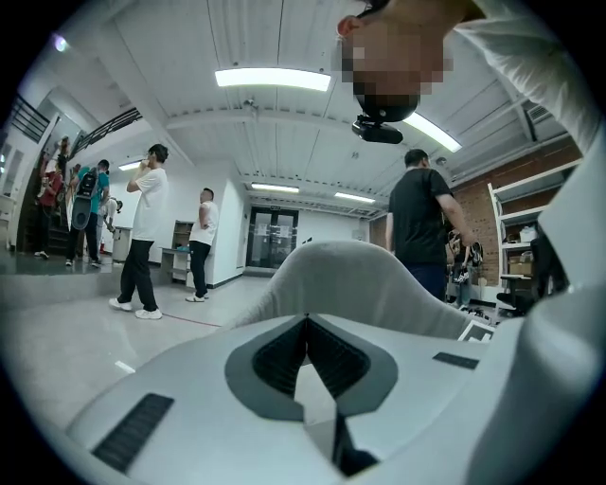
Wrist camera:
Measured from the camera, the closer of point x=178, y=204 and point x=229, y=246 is point x=178, y=204.
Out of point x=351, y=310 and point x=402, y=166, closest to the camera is point x=351, y=310.
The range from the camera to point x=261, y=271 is 4.49 m.
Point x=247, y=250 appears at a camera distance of 4.47 m.
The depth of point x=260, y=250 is 4.53 m.
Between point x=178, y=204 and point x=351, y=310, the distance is 3.77 m.
